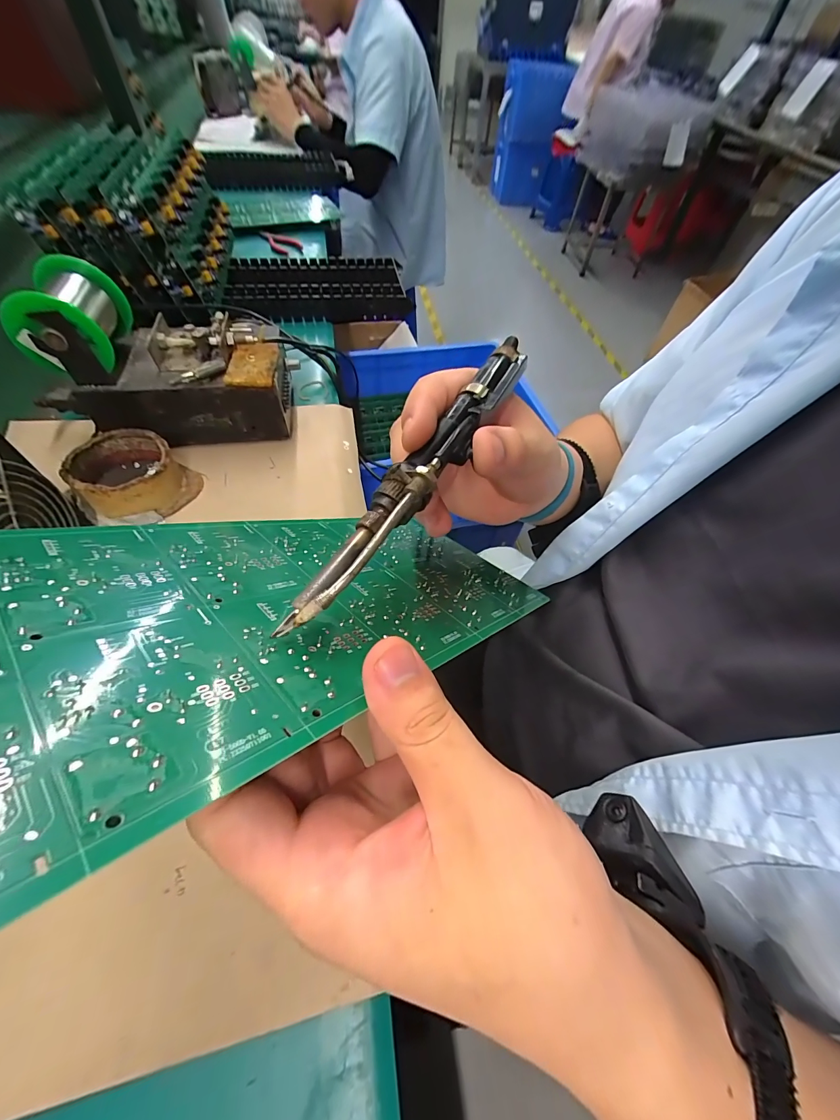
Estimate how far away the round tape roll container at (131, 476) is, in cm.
36.1
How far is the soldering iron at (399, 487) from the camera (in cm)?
17.1
